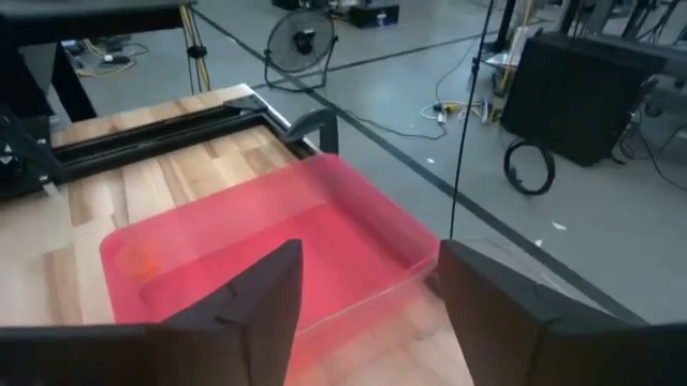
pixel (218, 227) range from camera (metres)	0.37
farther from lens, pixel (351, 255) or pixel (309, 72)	pixel (309, 72)
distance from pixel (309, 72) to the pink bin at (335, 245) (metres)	2.76
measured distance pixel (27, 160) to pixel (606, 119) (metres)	2.25
